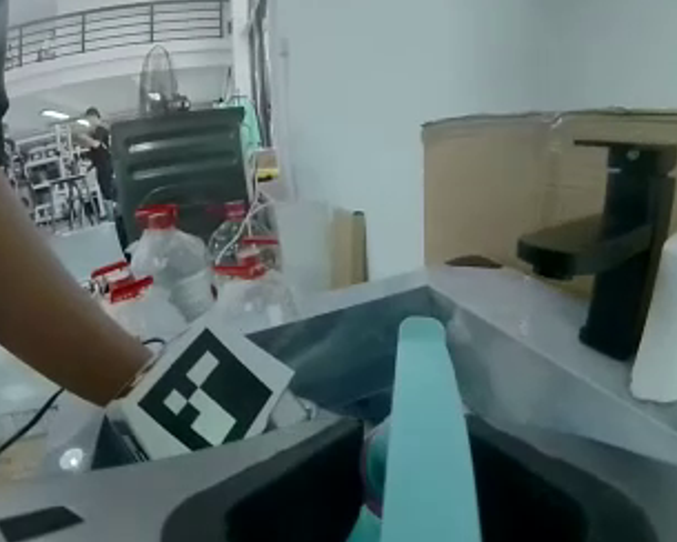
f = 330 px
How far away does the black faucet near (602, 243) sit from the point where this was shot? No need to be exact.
14 cm
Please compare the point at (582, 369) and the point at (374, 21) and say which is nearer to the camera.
the point at (582, 369)
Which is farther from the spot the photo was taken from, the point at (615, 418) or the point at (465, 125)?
the point at (465, 125)
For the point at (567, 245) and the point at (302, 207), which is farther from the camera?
the point at (302, 207)
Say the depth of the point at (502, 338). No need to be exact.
28 cm
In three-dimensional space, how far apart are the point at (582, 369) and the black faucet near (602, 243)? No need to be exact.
12 cm
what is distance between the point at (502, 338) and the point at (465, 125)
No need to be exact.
36 cm
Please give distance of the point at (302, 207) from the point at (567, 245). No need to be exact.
105 cm
